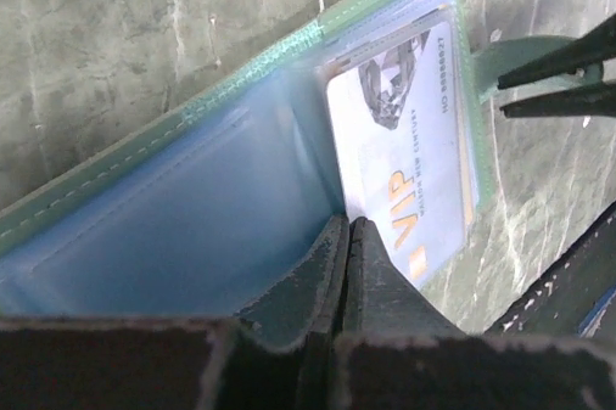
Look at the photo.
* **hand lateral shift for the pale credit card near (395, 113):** right by 1.1 cm
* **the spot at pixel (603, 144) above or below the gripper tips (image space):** above
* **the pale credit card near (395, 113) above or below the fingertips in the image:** above
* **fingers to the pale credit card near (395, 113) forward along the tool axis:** 2.6 cm
